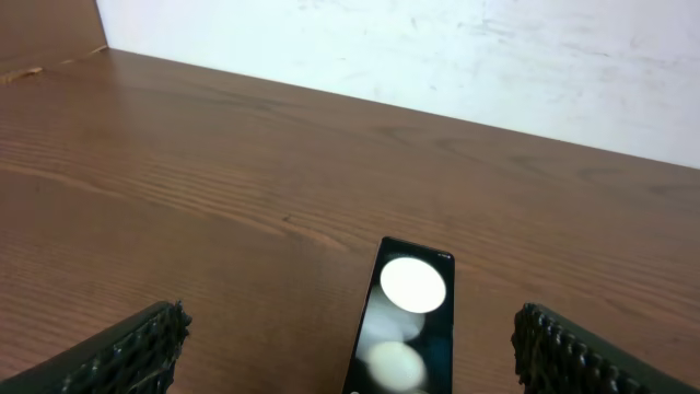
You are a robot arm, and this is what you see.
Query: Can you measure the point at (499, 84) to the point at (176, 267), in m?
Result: ~0.513 m.
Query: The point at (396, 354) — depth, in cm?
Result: ~24.7 cm.
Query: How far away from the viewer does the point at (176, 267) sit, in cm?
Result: ~28.6 cm.
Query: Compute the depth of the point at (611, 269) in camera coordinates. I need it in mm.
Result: ~352 mm.
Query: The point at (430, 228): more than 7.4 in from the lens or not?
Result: Yes.
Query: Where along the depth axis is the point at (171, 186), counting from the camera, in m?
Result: ~0.363 m.
